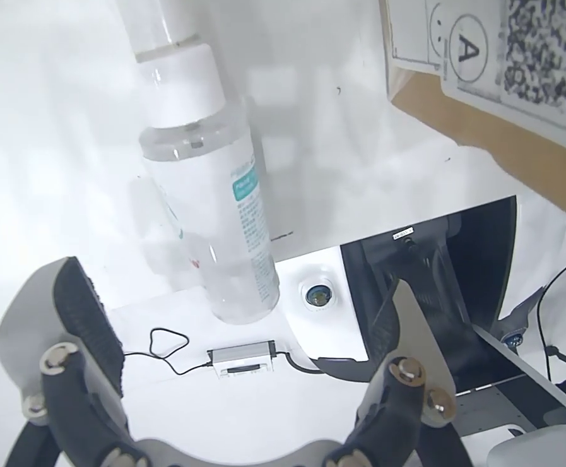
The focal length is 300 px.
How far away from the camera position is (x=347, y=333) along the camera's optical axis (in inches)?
25.94

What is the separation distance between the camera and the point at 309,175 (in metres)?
0.150

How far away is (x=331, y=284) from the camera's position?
55.8 centimetres

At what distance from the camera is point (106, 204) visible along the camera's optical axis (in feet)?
0.450

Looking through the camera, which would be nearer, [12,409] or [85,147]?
[85,147]

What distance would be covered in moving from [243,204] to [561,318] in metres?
1.938

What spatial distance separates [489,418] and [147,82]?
2.683 feet

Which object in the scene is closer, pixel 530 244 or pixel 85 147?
pixel 85 147

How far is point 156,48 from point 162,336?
1.186 meters

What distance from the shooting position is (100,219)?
5.53 inches

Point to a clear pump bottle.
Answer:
[206, 198]

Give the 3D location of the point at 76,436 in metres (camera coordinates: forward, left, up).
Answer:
(0.057, 0.047, -0.046)

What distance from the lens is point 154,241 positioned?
15.4 cm

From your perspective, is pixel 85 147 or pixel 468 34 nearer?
pixel 468 34

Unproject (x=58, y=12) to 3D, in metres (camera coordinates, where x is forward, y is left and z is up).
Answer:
(0.095, 0.075, 0.076)

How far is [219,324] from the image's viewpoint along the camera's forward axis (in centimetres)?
110.6

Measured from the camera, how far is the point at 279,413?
4.661 ft

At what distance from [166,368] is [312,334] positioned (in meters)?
0.837
